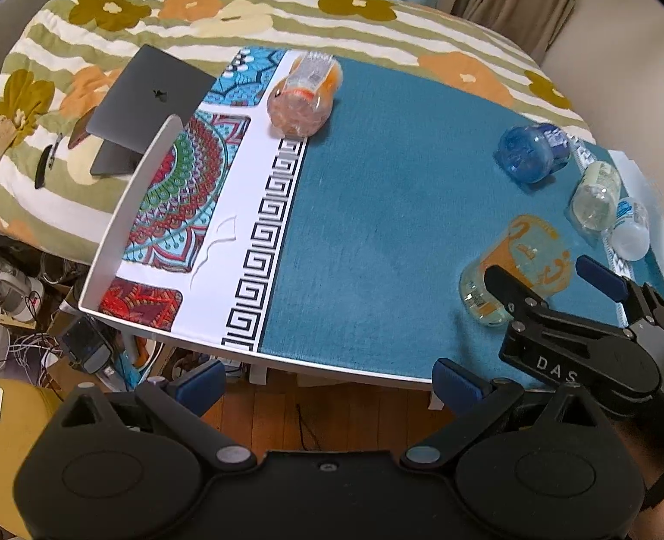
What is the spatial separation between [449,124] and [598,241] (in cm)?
24.3

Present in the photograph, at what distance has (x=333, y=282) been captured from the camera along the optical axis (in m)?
0.241

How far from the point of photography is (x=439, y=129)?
1.090ft

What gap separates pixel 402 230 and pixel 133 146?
45.8 cm

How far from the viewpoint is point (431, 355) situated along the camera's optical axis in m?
0.226

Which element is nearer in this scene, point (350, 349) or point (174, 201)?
point (350, 349)

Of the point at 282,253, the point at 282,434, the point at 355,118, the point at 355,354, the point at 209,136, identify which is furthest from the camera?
the point at 282,434

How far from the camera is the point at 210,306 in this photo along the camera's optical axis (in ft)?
0.713

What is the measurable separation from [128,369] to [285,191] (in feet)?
2.187

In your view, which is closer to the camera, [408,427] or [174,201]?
[174,201]

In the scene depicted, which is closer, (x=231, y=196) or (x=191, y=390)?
(x=191, y=390)

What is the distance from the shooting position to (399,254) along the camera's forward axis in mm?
258

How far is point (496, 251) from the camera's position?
19.6 centimetres

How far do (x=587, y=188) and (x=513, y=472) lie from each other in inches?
14.88

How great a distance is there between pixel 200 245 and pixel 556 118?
38.65 inches

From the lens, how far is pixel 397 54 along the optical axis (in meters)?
0.713

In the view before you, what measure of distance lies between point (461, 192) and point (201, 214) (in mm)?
244

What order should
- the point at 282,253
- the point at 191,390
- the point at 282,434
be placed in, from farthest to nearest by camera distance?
1. the point at 282,434
2. the point at 282,253
3. the point at 191,390

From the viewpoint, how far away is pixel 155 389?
8.5 cm

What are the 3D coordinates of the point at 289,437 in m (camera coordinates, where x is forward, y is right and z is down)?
(0.812, -0.121, 0.467)

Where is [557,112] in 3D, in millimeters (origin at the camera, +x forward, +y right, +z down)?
(709, 680, -487)

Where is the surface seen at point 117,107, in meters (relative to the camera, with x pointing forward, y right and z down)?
(0.415, -0.368, -0.289)

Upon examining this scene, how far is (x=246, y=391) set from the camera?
0.851 meters
